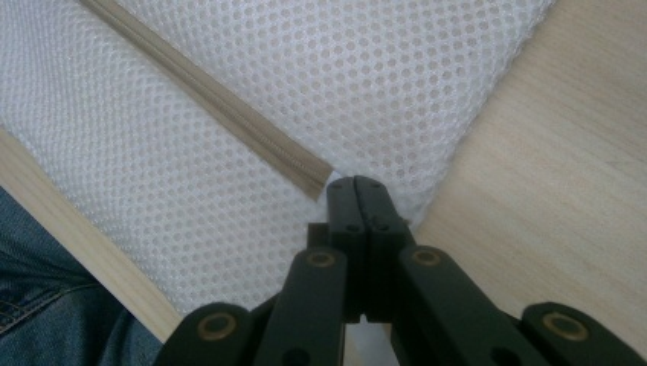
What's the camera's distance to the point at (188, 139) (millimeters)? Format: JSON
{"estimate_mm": 123}
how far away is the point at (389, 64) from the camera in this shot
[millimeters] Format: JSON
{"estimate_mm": 111}
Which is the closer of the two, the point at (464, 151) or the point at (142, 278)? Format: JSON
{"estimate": "point at (464, 151)"}
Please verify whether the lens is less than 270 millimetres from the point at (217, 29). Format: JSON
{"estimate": true}
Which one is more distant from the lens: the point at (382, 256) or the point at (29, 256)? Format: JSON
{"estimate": "point at (29, 256)"}
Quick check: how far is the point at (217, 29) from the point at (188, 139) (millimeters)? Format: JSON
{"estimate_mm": 42}
